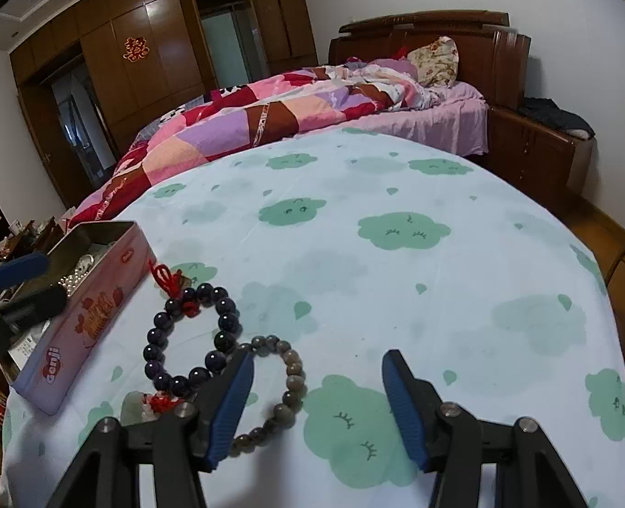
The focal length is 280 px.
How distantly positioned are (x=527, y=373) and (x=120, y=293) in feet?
0.998

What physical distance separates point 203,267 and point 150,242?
113mm

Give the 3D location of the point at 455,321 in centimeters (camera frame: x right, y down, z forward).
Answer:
(8.0, 3.6, 13.8)

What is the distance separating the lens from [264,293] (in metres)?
0.188

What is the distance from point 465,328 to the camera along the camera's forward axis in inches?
5.22

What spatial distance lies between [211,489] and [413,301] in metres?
0.152

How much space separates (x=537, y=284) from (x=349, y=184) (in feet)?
0.639

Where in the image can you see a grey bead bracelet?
(296, 370)

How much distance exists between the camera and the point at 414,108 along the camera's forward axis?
1072 millimetres

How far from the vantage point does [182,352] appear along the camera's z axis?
16.1 cm

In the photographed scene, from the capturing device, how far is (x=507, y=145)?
3.587 ft

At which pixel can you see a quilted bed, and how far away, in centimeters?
(255, 114), 91.3 centimeters

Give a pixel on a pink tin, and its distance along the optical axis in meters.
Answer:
(81, 320), 0.166 meters

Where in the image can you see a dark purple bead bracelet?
(228, 325)

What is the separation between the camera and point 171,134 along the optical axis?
96.7 cm

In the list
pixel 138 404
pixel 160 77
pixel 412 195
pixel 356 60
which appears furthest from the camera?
pixel 160 77

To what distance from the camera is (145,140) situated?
1.386 m

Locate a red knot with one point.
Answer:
(162,404)

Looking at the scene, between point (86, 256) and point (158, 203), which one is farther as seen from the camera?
point (158, 203)

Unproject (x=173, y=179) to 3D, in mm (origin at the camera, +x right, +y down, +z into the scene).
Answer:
(-227, -127, 411)

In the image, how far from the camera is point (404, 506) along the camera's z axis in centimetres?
7.2

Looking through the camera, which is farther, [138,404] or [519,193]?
[519,193]
